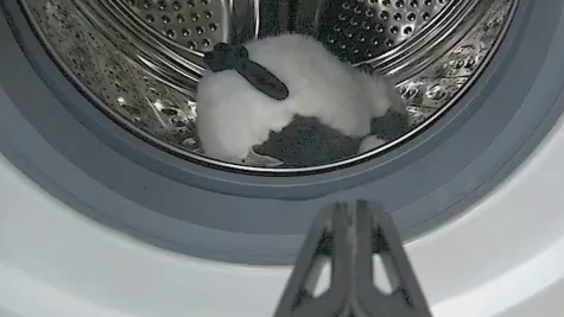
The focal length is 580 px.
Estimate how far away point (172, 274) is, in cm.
38.4
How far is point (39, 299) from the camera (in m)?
0.375
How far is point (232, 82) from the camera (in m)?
0.473
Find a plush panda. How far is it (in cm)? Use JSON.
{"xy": [295, 109], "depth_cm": 45.3}
